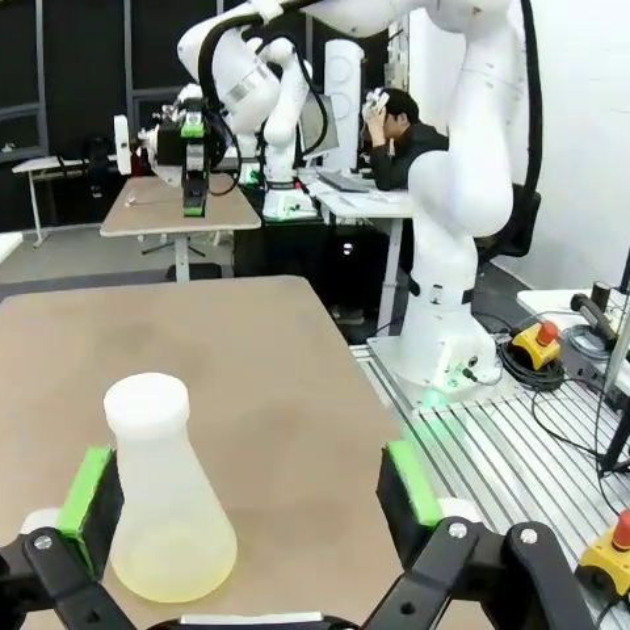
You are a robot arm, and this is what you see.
The cap located at (146, 406) is roughly 5 cm across.
The distance from the camera to the liquid located at (176, 561) comes out to 31 cm.
